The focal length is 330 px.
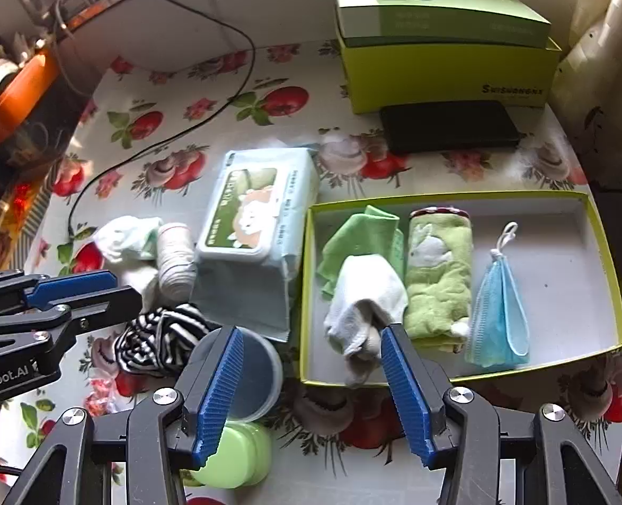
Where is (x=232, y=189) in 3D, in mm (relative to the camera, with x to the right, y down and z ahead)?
(-68, -55, 274)

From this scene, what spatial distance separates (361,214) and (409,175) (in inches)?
3.95

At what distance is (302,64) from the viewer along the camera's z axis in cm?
45.1

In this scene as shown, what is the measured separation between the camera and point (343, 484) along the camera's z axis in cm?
21.2

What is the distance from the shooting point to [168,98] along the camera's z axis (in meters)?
0.491

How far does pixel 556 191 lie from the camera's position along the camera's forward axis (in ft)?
0.780

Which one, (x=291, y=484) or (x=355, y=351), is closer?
(x=355, y=351)

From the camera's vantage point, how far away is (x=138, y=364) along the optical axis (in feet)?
0.890

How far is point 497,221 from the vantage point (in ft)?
0.899

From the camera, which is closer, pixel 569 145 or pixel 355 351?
pixel 355 351

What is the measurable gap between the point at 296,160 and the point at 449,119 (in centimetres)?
19.6

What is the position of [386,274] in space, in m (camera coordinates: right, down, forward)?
(0.055, 0.016, 0.235)

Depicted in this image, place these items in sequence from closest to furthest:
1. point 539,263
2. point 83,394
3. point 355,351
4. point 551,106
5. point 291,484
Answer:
point 355,351, point 291,484, point 539,263, point 83,394, point 551,106

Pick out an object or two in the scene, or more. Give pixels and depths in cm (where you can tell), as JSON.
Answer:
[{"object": "green rabbit towel", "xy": [438, 281], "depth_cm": 23.5}, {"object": "white sock", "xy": [364, 300], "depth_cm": 20.4}, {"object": "blue face mask", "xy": [498, 305], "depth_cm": 21.7}, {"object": "open box", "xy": [597, 226]}, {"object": "green cloth", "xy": [352, 238], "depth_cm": 26.8}]

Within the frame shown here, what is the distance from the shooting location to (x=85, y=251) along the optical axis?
0.377 meters

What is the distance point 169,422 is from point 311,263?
0.216 meters

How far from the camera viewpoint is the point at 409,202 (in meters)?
0.274

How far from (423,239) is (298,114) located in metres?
0.248
